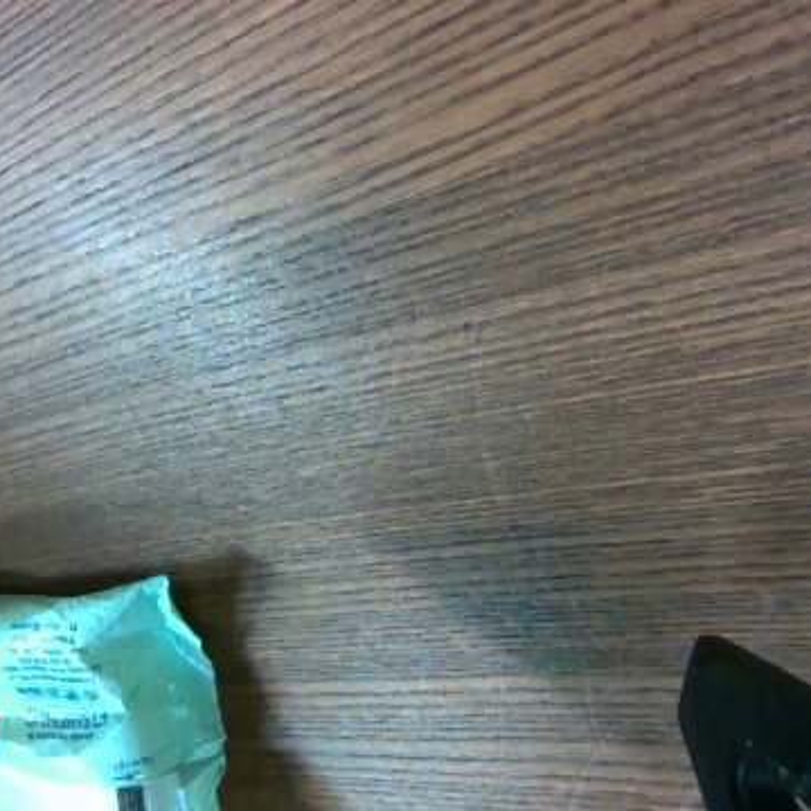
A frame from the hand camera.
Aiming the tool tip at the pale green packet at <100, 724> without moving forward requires 4.4 cm to the left and 4.2 cm down.
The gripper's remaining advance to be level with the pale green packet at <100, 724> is 2.9 cm.
